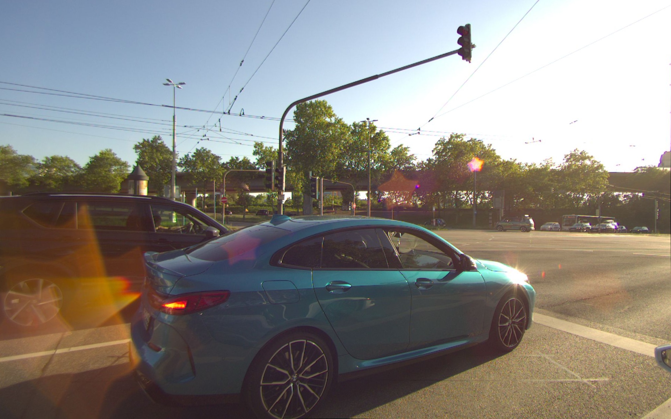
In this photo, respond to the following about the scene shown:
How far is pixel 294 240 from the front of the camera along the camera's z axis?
280cm

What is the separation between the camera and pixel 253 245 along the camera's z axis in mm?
2528

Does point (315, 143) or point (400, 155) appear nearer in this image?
point (315, 143)

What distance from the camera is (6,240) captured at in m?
4.04

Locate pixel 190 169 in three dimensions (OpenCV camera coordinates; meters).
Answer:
(-31.59, -8.80, 73.60)

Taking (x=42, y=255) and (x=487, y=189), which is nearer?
(x=42, y=255)

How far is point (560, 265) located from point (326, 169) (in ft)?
163

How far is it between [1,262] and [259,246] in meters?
3.59

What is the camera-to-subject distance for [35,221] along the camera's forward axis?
4.28 m

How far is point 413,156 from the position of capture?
77.3 metres

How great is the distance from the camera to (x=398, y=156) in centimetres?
7619

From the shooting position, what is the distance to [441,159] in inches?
2718

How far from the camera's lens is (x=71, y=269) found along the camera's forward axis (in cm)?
430

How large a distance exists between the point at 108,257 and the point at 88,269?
27 cm

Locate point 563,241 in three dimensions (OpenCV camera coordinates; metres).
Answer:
(13.70, 1.69, 20.88)

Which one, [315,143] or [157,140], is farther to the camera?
[157,140]

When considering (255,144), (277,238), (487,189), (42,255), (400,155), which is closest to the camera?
(277,238)

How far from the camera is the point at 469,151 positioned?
68.3 meters

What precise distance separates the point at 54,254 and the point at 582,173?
94.1 metres

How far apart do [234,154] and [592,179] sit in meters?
76.7

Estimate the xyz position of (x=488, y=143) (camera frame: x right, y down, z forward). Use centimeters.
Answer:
(3461, -1514, 7899)

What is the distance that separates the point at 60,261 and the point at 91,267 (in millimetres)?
336

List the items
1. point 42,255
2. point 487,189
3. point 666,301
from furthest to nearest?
point 487,189, point 666,301, point 42,255
